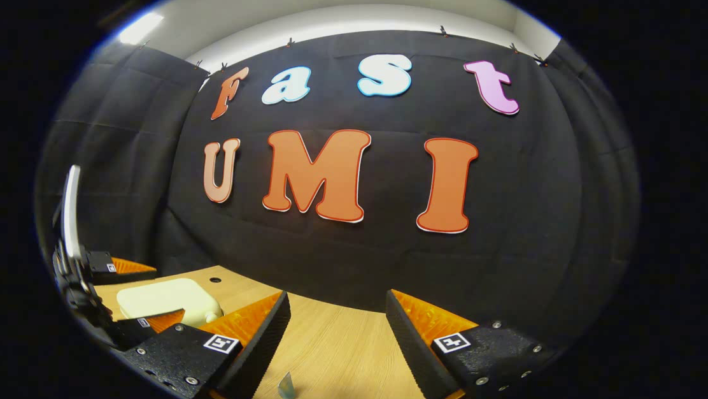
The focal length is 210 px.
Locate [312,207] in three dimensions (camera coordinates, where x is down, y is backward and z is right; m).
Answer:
(0.028, -0.627, -0.127)

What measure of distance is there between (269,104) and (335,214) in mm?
573

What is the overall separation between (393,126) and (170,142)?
1240 millimetres

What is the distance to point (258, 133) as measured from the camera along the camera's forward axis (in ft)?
2.265

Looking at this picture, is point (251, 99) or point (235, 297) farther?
point (251, 99)

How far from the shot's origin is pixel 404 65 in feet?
1.806

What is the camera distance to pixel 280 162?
0.650 meters

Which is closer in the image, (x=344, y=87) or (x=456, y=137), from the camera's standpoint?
(x=456, y=137)

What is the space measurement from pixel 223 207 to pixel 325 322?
652 millimetres

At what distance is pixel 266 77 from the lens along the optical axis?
28.61 inches

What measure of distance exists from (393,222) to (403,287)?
248 millimetres

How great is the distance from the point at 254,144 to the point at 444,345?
815 millimetres

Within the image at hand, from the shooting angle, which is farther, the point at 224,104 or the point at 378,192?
the point at 224,104

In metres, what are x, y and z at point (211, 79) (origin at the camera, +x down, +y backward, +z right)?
(-0.918, -0.875, -0.916)

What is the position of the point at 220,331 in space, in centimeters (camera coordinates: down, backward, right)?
(8.3, -7.1, -7.1)

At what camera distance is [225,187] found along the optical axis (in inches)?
28.40

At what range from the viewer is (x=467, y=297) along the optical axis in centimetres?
53.1

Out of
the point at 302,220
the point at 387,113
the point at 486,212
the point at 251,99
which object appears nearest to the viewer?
the point at 486,212

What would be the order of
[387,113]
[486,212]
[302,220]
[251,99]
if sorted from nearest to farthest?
[486,212]
[387,113]
[302,220]
[251,99]

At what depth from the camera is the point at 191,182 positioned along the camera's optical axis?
798 mm

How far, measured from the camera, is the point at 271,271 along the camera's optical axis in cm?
71.4

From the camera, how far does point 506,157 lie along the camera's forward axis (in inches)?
18.73

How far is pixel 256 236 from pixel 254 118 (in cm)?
53.8
